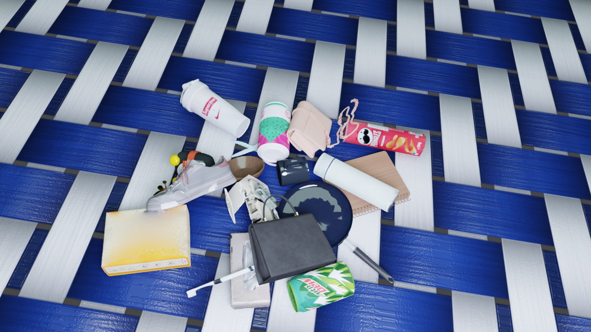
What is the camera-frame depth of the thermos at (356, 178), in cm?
113.7
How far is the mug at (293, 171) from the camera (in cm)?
114.9
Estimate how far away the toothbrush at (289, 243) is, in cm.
105.8
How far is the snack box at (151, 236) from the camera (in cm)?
102.9
